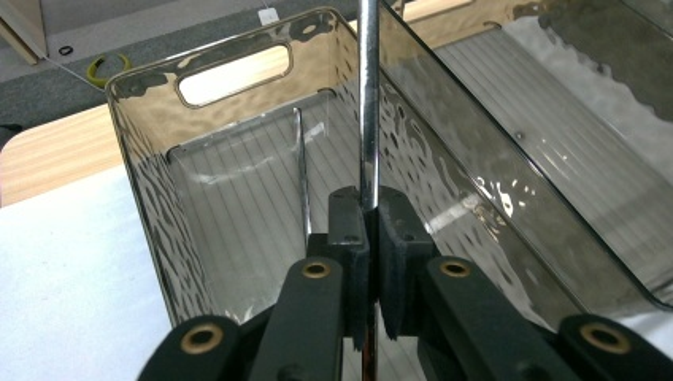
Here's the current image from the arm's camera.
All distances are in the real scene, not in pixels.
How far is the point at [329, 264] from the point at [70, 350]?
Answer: 217 mm
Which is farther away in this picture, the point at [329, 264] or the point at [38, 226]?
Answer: the point at [38, 226]
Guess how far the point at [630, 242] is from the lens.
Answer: 233 mm
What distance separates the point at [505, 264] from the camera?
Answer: 175 mm
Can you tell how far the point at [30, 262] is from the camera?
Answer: 228 mm
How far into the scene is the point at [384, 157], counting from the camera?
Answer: 257 mm
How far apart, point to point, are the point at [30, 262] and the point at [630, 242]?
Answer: 405 mm
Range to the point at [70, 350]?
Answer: 202 mm
